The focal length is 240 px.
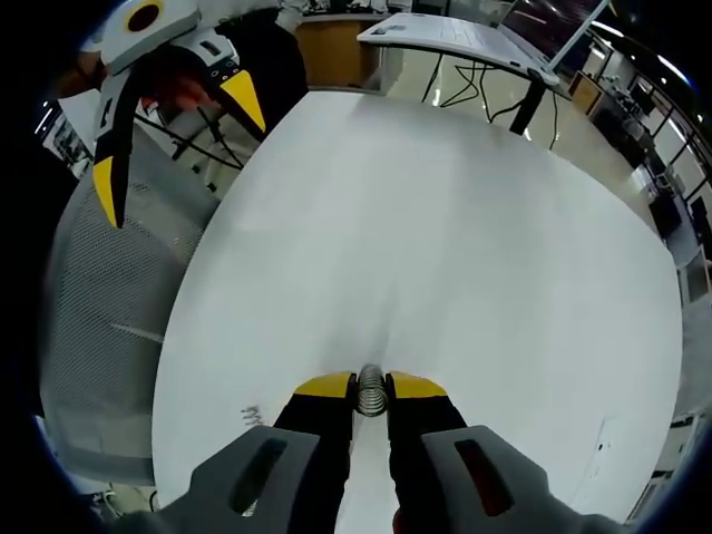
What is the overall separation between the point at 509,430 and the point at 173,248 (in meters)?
0.419

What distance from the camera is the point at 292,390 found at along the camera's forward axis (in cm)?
17.8

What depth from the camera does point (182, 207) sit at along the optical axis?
22.1cm

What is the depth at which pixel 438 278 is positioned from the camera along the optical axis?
0.210 m

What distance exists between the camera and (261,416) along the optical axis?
0.168 m

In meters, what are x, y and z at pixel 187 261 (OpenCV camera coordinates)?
(-0.210, -0.008, 0.240)

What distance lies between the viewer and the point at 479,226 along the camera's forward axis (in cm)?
22.9

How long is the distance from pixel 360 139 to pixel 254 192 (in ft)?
0.501

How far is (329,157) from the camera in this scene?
272mm

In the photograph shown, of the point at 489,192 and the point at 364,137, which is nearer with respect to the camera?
the point at 489,192

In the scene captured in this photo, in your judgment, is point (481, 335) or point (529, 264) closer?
point (481, 335)

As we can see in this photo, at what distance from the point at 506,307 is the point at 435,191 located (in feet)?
0.485

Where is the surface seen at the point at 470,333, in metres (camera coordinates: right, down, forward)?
(0.103, 0.060, 0.189)

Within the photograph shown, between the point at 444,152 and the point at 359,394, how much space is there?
0.979 ft

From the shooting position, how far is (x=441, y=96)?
1.594m

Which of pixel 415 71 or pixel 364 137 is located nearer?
pixel 364 137

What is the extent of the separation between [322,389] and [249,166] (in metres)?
0.295

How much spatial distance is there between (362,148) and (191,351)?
31.0cm

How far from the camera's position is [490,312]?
0.640ft

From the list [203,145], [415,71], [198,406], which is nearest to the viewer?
[198,406]

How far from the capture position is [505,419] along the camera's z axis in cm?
15.5

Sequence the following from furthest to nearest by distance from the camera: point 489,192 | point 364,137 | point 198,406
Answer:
point 364,137
point 489,192
point 198,406

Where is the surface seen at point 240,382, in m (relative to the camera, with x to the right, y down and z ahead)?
(-0.108, 0.105, 0.179)
